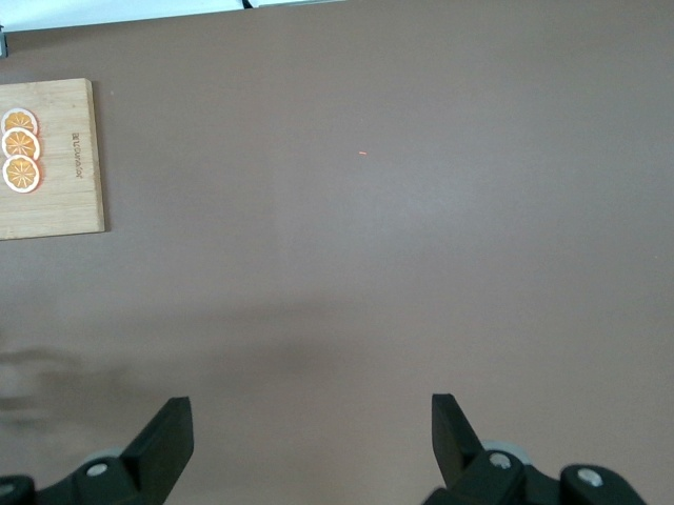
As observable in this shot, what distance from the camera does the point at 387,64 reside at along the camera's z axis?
0.62 metres

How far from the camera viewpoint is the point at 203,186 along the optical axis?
0.64 m

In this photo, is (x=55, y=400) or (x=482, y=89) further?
(x=55, y=400)

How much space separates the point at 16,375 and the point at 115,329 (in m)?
0.19

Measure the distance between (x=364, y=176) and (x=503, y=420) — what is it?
445 millimetres

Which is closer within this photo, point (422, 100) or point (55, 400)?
point (422, 100)

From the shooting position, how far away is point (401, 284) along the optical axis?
25.13 inches

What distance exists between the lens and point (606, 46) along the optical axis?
611 mm

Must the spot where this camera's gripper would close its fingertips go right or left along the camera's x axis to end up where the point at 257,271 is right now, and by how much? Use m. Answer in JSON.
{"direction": "left", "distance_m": 0.119}

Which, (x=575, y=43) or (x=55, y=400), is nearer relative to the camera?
(x=575, y=43)

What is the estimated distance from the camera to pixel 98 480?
0.10 m

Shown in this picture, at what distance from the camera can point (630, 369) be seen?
2.078 ft

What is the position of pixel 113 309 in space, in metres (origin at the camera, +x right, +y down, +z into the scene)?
(-0.366, 0.090, 0.655)

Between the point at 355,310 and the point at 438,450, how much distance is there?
0.50 metres

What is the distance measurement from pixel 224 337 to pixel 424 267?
1.103 ft

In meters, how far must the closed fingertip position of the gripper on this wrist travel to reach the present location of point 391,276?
0.48

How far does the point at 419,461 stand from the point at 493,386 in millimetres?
169

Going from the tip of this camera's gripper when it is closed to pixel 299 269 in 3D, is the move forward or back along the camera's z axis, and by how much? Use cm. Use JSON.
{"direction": "forward", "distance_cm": 47.9}

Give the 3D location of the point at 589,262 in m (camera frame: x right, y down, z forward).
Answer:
(0.387, 0.013, 0.628)

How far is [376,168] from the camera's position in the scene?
24.85 inches

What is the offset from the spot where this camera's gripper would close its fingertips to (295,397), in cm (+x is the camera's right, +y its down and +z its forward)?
(-6.0, 17.0, 48.9)

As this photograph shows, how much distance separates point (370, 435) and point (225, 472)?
245 millimetres

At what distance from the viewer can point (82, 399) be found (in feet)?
2.18

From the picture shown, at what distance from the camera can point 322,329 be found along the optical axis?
2.119ft

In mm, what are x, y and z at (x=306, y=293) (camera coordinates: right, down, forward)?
(-51, 61, 644)
